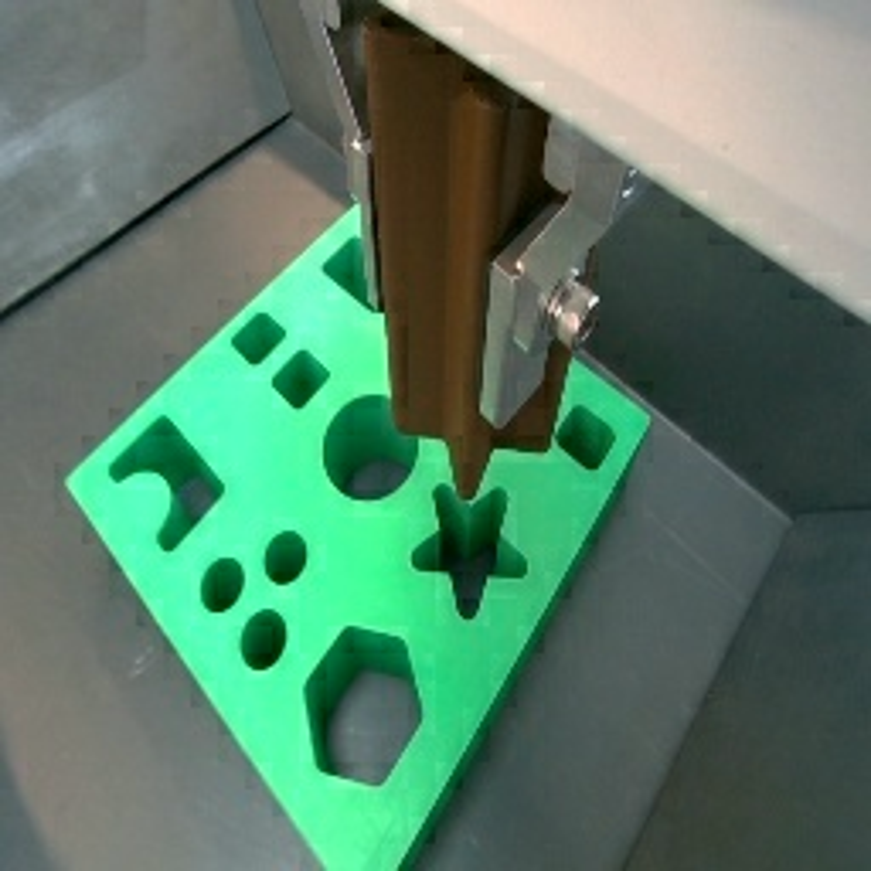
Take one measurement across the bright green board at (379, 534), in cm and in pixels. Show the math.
Physical span ~ 22.4 cm
Endpoints: (201, 356), (514, 668)
Span in the image = sqrt((514 - 201)**2 + (668 - 356)**2) = 442 px
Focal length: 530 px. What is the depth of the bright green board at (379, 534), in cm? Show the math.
Depth = focal length * physical span / span in the image = 530 * 22.4 / 442 = 26.9 cm
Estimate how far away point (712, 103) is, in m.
0.066
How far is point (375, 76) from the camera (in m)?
0.108
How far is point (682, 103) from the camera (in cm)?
6.7
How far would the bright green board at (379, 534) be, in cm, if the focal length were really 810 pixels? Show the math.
Depth = focal length * physical span / span in the image = 810 * 22.4 / 442 = 41.0 cm
